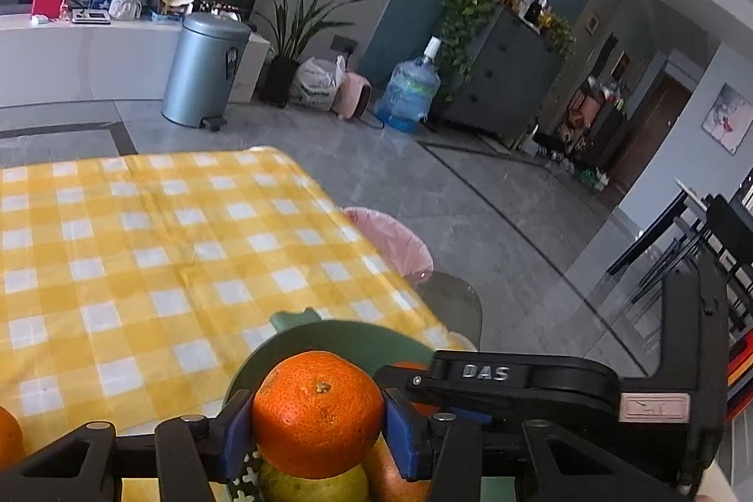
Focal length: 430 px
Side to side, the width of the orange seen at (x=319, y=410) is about 4.0 centimeters.
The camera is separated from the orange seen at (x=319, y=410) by 12.1 centimeters.
